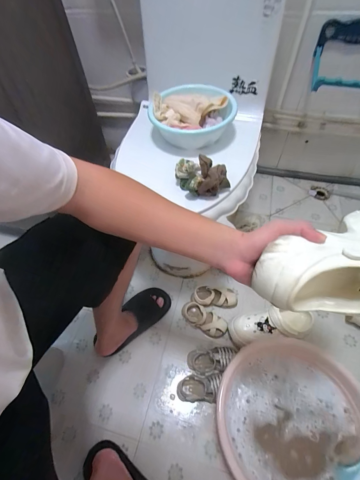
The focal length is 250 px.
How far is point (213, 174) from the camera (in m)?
0.519
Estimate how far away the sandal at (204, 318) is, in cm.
81.0
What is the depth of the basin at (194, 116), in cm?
67.2
